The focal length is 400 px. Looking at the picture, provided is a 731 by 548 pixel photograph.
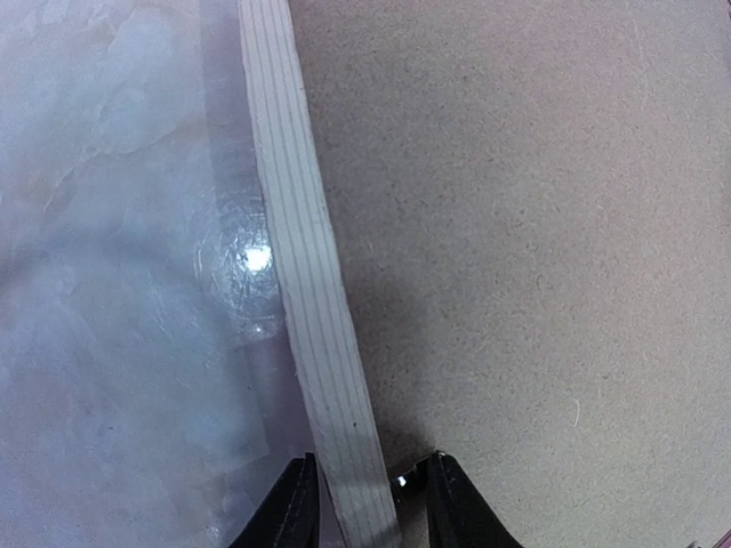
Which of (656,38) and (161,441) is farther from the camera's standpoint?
(656,38)

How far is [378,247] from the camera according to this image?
100 millimetres

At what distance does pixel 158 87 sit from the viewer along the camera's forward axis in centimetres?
10.2

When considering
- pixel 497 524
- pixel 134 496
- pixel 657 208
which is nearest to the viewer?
pixel 497 524

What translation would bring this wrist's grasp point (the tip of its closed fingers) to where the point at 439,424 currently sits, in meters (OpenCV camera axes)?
(0.018, -0.012, 0.005)

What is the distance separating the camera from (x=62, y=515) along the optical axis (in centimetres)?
8.6

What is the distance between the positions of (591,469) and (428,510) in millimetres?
57

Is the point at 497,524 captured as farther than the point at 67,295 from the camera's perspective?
No

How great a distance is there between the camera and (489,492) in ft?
0.330

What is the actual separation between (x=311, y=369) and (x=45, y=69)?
0.445 feet

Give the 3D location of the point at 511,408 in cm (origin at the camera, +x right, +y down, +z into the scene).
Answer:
(4.0, 3.7, 10.3)

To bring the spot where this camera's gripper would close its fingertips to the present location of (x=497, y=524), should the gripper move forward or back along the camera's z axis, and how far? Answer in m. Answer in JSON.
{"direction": "back", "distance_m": 0.033}

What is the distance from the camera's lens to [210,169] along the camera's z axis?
103mm

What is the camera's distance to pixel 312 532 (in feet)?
0.268

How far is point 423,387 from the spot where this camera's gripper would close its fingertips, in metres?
0.026

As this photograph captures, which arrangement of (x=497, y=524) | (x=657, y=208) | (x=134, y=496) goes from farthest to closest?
(x=657, y=208) > (x=134, y=496) > (x=497, y=524)

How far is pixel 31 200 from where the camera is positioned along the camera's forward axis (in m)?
0.093

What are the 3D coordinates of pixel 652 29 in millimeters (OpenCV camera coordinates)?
(129, -111, 126)

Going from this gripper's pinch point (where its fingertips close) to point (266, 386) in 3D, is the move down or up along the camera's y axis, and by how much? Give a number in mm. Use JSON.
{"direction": "up", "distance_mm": 22}

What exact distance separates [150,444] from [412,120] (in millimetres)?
115

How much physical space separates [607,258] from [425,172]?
6.4 cm

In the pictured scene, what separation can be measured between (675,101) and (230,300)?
0.185m

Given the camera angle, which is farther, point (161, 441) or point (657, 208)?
point (657, 208)

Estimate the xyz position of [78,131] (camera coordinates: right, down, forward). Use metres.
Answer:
(-0.089, -0.044, 0.097)

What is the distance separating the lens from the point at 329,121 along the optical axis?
10.1cm

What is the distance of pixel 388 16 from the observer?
10.6 cm

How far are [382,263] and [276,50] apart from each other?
0.204 feet
